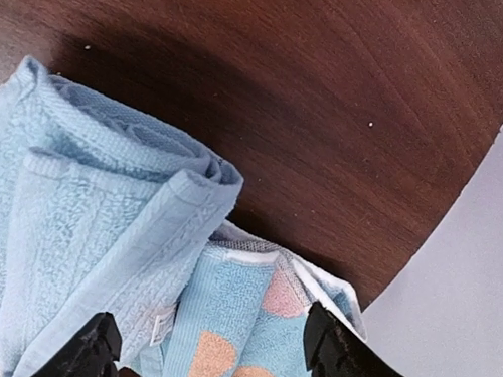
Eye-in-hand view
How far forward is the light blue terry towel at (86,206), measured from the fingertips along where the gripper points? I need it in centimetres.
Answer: 2.0
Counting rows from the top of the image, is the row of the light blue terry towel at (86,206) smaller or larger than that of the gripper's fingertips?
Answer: smaller
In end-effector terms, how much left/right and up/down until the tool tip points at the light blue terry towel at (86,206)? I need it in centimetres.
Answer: left by 3.9, up by 3.1
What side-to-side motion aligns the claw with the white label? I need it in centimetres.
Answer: left by 2.2
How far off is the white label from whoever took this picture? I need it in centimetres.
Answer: 14.7
